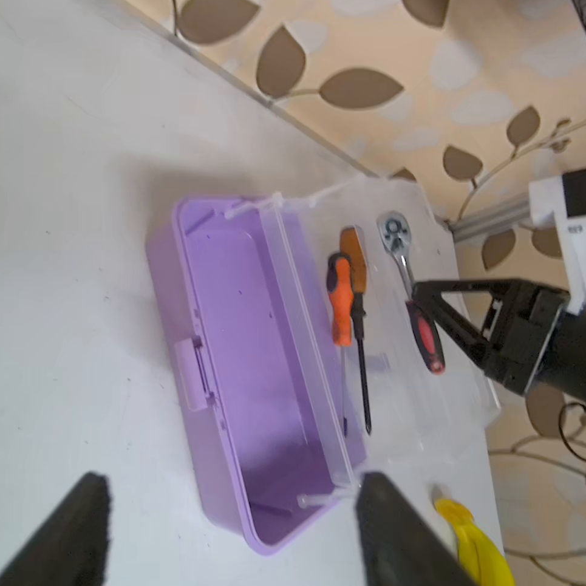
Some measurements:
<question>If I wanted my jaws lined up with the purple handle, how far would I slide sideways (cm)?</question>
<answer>My estimate is 3.0 centimeters left.</answer>
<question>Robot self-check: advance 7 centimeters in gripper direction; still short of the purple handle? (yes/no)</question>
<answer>yes</answer>
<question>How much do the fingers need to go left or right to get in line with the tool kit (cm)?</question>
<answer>Something like 1.4 centimeters right.</answer>
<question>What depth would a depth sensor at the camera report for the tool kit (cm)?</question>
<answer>That's 45.3 centimeters.</answer>
